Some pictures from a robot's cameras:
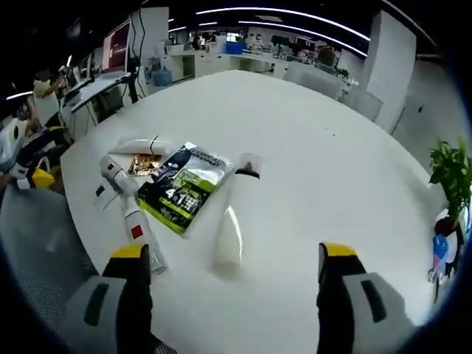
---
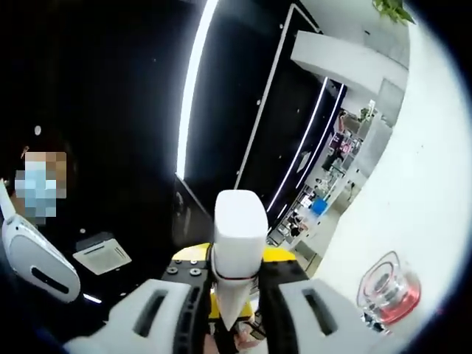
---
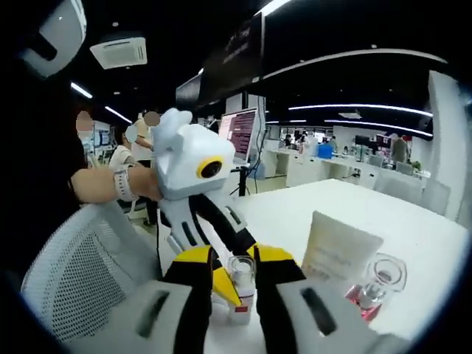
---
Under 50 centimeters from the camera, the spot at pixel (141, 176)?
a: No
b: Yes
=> b
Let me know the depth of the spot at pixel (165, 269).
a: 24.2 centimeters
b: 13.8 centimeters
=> a
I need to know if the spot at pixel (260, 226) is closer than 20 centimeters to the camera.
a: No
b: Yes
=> a
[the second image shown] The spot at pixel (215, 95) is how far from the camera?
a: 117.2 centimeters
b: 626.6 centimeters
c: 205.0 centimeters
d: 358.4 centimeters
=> c
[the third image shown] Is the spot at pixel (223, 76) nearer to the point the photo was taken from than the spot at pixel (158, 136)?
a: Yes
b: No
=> b
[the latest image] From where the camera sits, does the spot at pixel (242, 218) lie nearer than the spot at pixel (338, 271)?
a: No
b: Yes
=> a
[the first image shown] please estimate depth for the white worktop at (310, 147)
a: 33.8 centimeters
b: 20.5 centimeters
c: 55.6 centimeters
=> a
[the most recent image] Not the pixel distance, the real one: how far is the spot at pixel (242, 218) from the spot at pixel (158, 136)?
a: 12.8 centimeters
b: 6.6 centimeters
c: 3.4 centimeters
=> a
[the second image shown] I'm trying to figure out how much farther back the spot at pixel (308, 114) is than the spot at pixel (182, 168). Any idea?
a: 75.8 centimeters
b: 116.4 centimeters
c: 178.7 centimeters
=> c
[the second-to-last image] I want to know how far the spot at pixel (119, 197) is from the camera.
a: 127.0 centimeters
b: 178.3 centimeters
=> b
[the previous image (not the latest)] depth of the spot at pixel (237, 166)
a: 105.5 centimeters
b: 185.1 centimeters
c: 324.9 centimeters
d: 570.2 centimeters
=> c
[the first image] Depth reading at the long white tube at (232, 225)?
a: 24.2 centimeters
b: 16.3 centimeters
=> b
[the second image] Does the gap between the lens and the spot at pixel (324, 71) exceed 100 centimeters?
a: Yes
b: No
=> a
